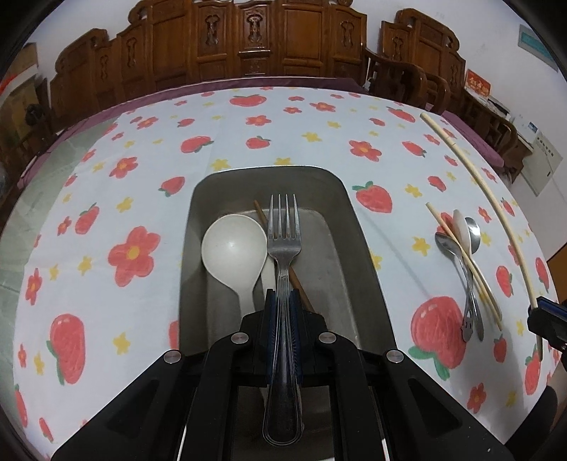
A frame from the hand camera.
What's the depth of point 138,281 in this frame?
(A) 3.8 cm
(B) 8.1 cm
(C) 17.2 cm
(C)
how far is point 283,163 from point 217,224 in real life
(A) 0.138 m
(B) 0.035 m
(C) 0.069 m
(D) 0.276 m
(A)
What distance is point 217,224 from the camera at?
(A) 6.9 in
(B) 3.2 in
(A)
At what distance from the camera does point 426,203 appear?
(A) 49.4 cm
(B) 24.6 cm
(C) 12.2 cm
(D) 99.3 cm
(B)
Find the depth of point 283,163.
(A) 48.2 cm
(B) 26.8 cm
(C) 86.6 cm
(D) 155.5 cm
(B)
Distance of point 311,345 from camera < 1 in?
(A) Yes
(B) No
(B)
